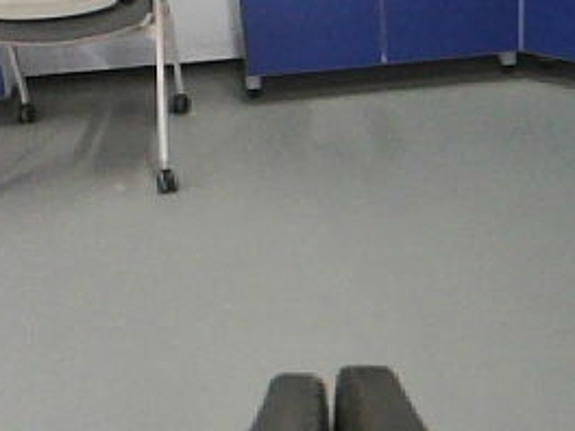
I'd like the distance from the camera to the spot at pixel (x=129, y=159). Answer in meters. Digits only.
Answer: 2.65
I'd like the distance from the camera to the spot at pixel (x=99, y=166). Answer in meters. Digits only.
Answer: 2.63
I'd like the distance from the camera to the spot at pixel (x=310, y=284). Answer in meters. Digits only.
Answer: 2.06
